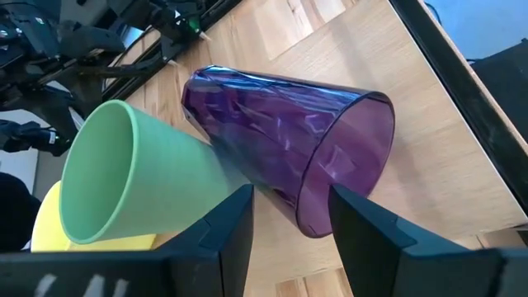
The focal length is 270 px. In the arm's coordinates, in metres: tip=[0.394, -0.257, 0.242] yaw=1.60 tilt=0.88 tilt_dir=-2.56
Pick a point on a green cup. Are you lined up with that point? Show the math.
Green cup: pixel (147, 178)
Spot straight below the gripper: (360, 217)
Gap right in the picture ~ -0.081 m
Gap up in the picture ~ 0.014 m
Picture right, in the arm's axes = (cos(yaw), sin(yaw)) = (cos(1.60), sin(1.60)) = (-0.029, 1.000)
Picture up, in the arm's axes = (-sin(yaw), cos(yaw)) = (-1.000, -0.029)
Move = gap right * picture right + gap up * picture up = -0.081 * (-0.029, 1.000) + 0.014 * (-1.000, -0.029) = (-0.012, -0.081) m
New position = tip + move = (0.394, -0.257) + (-0.012, -0.081) = (0.382, -0.338) m
Distance to move = sqrt((-0.012)**2 + (-0.081)**2) = 0.082 m
Lined up (within 0.02 m)? 0.082 >= 0.02, so no
